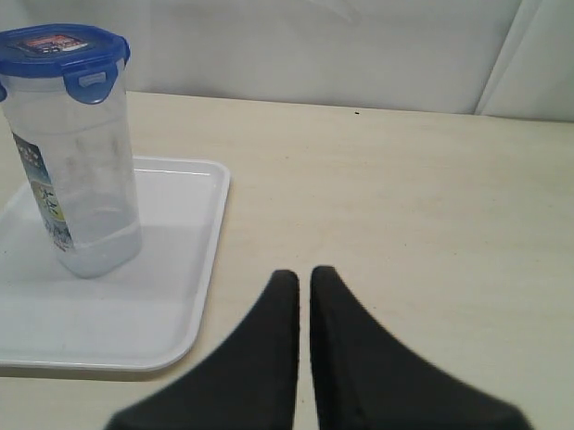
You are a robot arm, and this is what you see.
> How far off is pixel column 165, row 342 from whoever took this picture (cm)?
Maybe 33.4 cm.
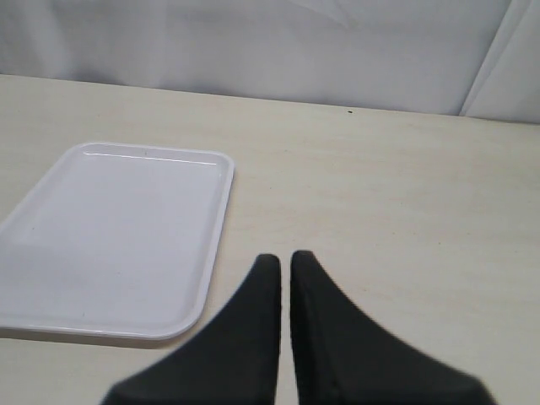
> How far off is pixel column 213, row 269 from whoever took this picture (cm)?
Maybe 38.2 cm.
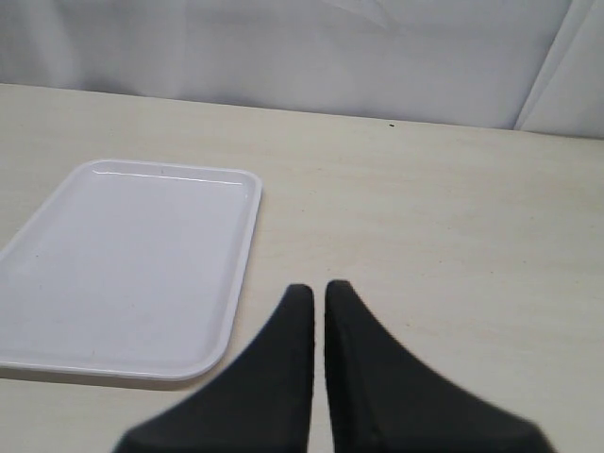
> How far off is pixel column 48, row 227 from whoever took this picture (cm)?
Maybe 43.8 cm.
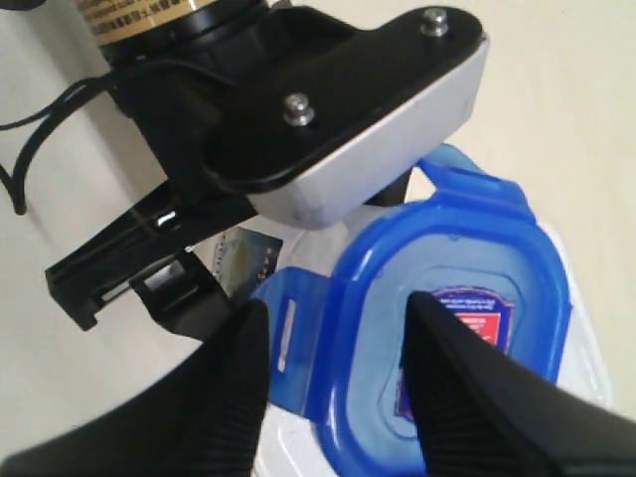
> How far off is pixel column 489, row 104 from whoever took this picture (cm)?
Maybe 31.9 cm.
